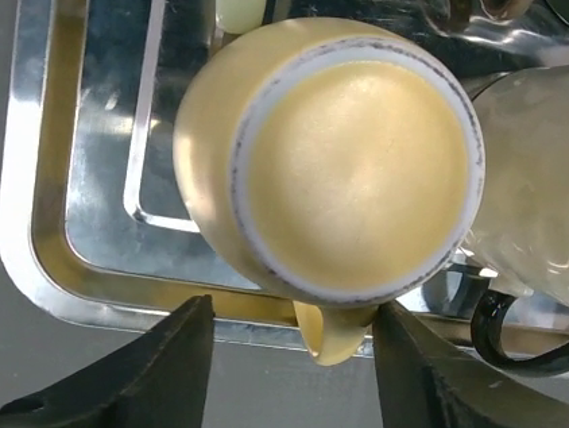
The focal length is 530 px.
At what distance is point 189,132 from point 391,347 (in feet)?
0.217

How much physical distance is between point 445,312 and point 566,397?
3.47 inches

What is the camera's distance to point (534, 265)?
0.559 ft

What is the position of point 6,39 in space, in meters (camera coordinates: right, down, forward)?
(-0.097, -0.060, 0.185)

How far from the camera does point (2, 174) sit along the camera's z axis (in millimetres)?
184

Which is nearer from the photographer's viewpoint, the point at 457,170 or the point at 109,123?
the point at 457,170

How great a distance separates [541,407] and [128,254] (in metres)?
0.166

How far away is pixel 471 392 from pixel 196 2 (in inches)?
6.55

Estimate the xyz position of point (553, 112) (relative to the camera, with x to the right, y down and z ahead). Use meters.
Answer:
(0.085, -0.032, 0.166)

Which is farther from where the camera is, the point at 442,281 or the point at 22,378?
the point at 442,281

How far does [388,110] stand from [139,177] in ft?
0.399

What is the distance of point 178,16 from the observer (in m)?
0.194

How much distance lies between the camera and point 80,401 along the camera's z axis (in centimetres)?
7.6

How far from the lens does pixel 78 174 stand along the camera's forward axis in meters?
0.197

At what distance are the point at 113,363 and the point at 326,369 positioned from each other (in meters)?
0.152

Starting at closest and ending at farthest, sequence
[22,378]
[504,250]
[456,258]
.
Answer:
[504,250], [22,378], [456,258]

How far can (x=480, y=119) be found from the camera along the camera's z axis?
206 mm

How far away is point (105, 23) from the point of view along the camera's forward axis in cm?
19.0

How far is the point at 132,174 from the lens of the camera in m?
0.201

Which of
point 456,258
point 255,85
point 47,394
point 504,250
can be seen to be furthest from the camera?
point 456,258

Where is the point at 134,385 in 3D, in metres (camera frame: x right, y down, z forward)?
(-0.024, 0.027, 0.083)

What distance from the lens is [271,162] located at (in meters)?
0.103
